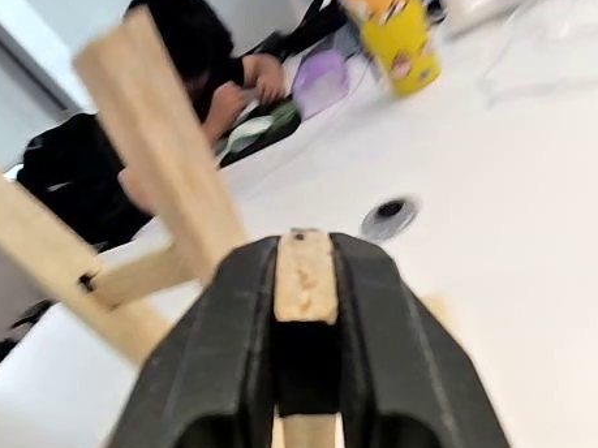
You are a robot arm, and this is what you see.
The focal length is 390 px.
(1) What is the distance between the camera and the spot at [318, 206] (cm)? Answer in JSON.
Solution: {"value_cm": 47}
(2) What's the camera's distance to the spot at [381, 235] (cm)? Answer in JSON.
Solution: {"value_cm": 35}
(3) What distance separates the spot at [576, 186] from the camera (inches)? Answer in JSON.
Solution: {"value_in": 11}
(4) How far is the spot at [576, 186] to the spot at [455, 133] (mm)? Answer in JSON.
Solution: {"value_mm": 158}
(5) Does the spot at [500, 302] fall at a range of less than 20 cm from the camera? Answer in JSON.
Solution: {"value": false}
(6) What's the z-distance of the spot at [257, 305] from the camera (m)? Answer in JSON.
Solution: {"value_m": 0.07}
